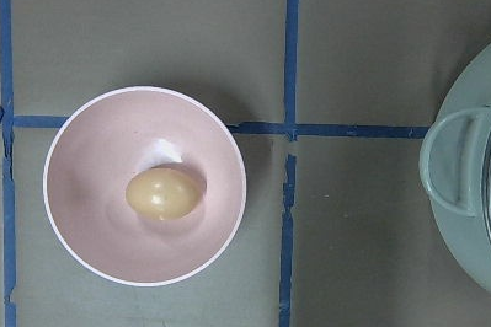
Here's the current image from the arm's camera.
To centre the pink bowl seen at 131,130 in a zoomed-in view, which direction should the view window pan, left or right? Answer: left
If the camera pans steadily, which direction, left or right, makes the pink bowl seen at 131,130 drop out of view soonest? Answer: right
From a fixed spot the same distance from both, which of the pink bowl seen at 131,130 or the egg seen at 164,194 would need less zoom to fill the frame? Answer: the pink bowl
